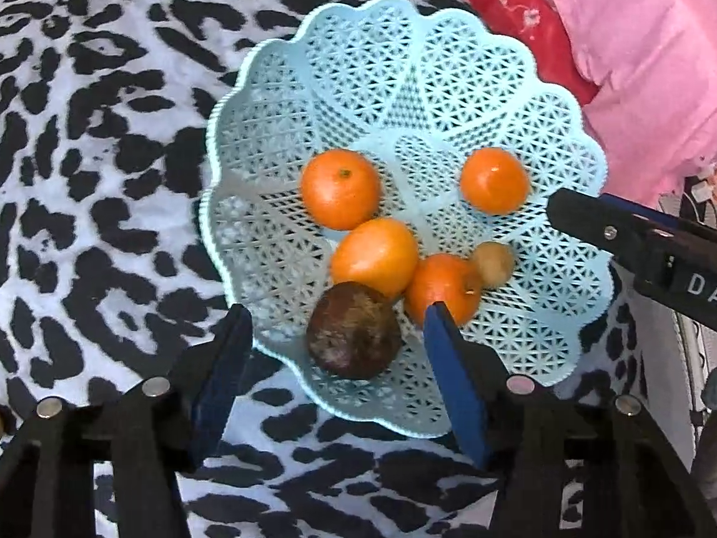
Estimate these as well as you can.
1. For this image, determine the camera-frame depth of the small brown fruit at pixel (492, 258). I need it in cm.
The camera is 19.2 centimeters from the small brown fruit at pixel (492, 258).
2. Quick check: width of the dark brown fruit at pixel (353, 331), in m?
About 0.038 meters.
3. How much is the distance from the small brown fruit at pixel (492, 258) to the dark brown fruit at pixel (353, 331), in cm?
approx 9.3 centimeters
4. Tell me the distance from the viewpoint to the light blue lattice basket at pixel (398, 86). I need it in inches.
The light blue lattice basket at pixel (398, 86) sits about 8.7 inches away.
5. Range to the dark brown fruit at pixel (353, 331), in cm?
Around 14.1 centimeters.
